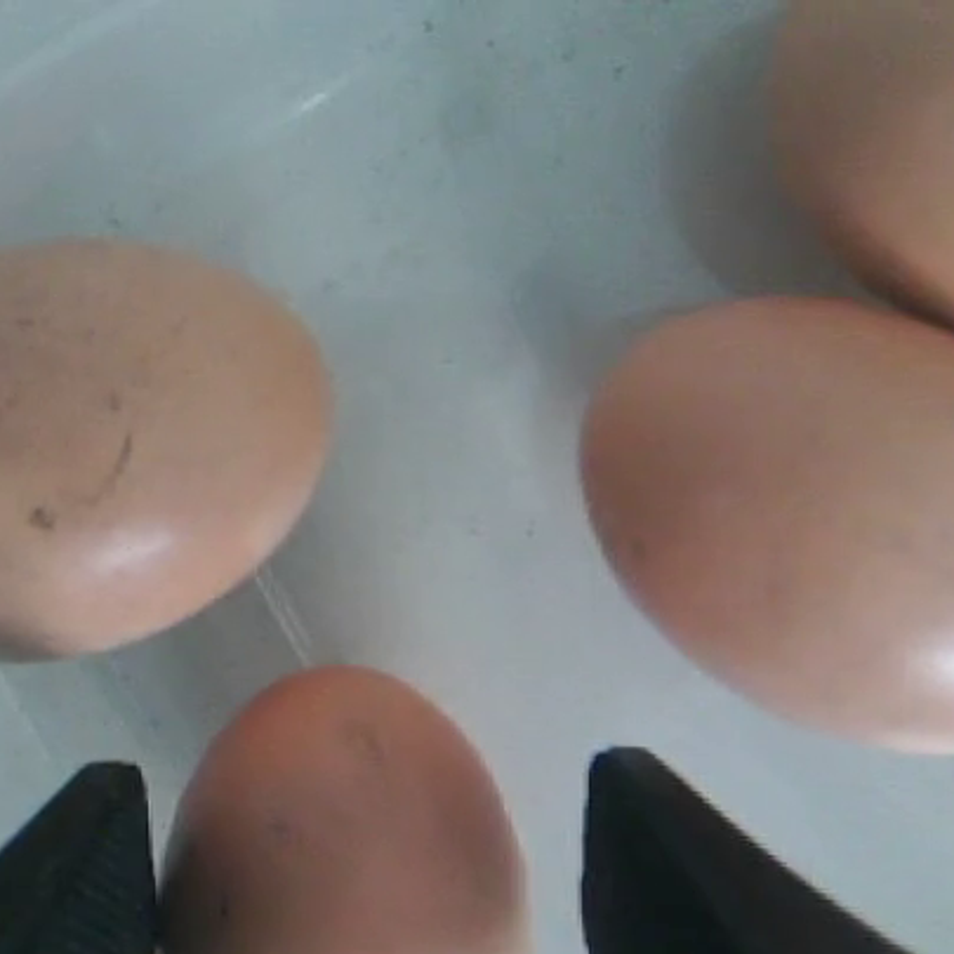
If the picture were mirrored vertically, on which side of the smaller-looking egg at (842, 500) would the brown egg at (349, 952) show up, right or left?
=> left
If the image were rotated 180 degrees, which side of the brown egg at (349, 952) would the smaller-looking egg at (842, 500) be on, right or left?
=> left
